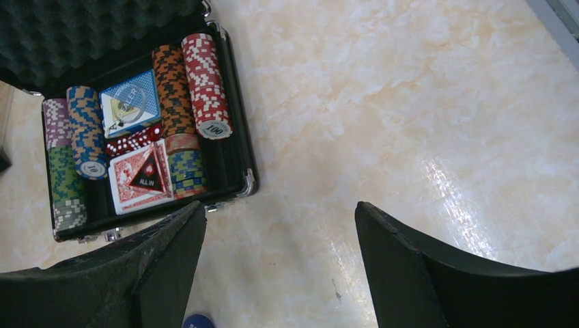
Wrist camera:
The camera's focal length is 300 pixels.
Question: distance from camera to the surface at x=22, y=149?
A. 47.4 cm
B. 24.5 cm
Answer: A

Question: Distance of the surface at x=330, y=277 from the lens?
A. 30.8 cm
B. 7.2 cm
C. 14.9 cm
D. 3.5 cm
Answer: A

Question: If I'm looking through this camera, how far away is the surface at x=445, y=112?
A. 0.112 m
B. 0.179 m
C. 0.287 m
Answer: C

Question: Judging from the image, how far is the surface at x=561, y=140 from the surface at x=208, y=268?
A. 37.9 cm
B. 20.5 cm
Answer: A

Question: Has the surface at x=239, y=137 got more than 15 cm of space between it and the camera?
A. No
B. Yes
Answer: B

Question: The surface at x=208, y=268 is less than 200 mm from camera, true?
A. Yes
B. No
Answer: B

